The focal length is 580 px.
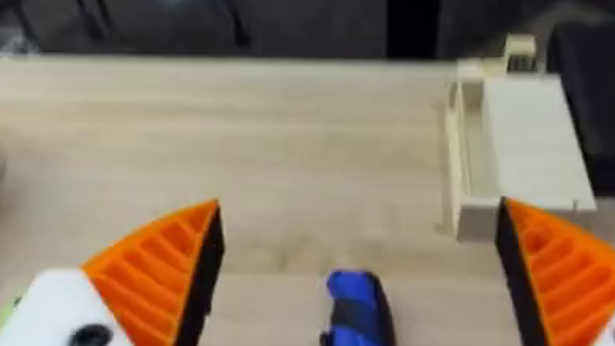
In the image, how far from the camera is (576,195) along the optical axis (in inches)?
18.66

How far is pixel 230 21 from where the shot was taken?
2.315m

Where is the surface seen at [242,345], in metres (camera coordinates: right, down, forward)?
(-0.051, 0.137, 0.461)

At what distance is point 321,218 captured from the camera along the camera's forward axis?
1.785 feet

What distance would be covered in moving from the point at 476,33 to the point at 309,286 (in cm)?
192.0

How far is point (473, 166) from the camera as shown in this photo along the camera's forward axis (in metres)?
0.536

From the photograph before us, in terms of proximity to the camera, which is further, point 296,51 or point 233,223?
point 296,51

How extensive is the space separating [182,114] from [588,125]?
0.428 metres

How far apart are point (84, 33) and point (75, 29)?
0.176 ft

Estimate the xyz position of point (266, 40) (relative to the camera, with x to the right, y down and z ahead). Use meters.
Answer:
(-0.154, -0.506, 2.225)

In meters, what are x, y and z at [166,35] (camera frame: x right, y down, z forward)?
(-0.531, -0.523, 2.251)

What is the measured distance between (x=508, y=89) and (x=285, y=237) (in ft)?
0.887

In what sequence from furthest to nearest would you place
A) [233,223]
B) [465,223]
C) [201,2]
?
[201,2], [233,223], [465,223]

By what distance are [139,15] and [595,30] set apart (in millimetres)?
2059

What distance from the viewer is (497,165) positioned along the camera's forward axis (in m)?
0.505

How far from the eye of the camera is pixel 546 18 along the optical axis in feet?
7.244

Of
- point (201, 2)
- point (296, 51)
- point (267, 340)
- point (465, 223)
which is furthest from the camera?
point (201, 2)

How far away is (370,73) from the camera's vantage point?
0.696 m

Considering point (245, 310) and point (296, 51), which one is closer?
point (245, 310)

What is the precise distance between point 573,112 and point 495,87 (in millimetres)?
79

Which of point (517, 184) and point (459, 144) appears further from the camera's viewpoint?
point (459, 144)

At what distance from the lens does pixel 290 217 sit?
0.547 metres

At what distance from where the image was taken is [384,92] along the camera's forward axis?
0.670 metres
